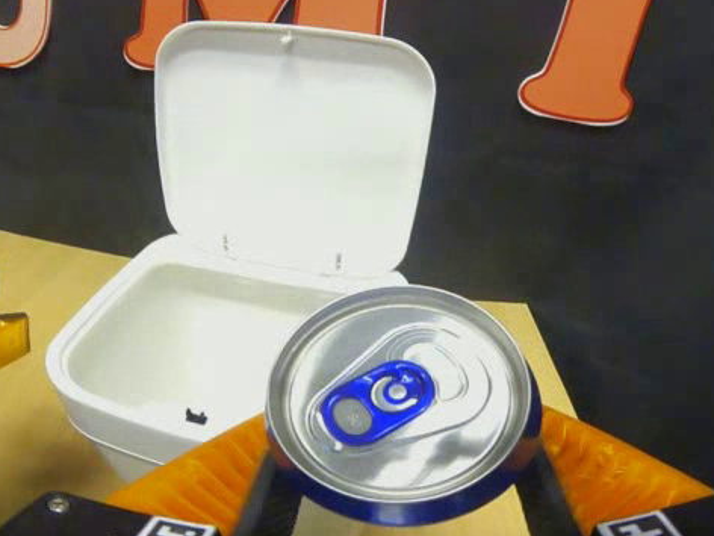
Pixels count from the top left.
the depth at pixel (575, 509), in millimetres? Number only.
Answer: 87
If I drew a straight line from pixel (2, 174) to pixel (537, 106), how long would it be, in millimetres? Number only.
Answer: 836
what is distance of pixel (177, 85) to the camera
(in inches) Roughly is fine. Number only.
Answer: 11
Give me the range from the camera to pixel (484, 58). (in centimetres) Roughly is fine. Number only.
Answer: 49
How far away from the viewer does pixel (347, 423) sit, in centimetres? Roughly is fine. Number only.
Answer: 11
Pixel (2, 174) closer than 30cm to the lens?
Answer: no
